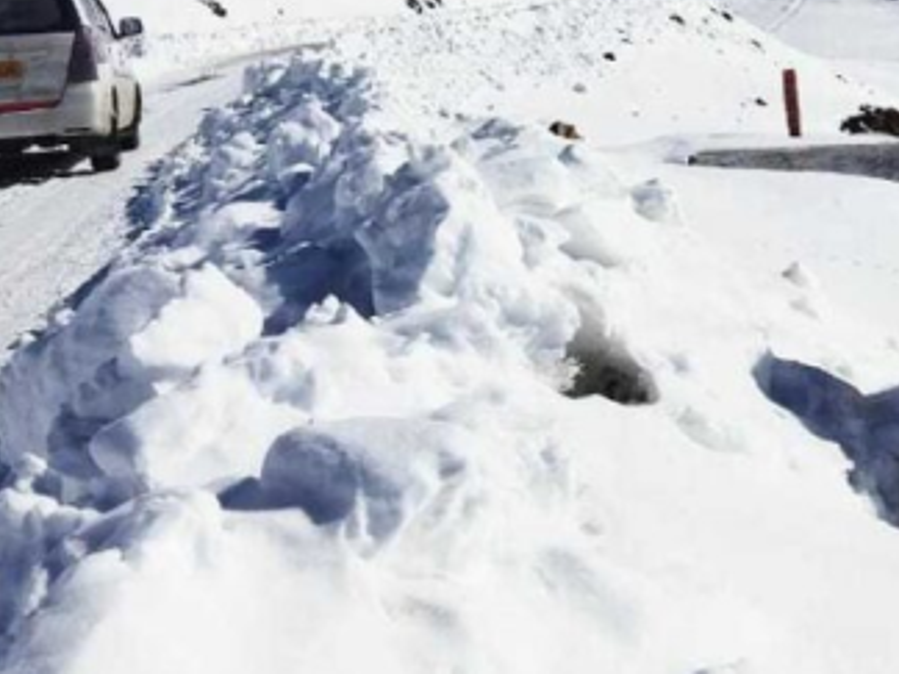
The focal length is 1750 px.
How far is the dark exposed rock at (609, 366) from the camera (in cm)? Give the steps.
Endpoints: (563, 389), (655, 389)
Actual size ≈ 26.6 cm
Size in the image = 655 − 563 = 92 px
Distance = focal length × actual size ÷ size in the image = 1750 × 26.6 ÷ 92 = 506.0 cm
